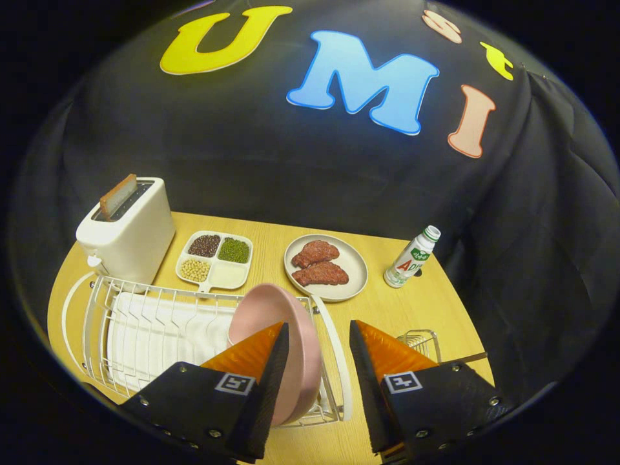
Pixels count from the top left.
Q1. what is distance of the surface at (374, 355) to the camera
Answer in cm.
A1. Depth: 9 cm.

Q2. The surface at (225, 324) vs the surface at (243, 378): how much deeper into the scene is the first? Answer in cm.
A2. It's 24 cm deeper.

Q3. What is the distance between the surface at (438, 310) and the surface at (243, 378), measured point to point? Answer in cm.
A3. The distance is about 54 cm.

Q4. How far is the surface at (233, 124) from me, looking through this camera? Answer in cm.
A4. Estimated at 41 cm.

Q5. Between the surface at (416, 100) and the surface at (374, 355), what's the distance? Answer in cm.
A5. Close to 60 cm.

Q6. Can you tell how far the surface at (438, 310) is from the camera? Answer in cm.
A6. The surface at (438, 310) sits about 43 cm away.

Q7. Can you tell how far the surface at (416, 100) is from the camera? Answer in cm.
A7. Somewhere near 39 cm.

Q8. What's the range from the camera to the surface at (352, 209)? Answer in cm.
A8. Around 60 cm.

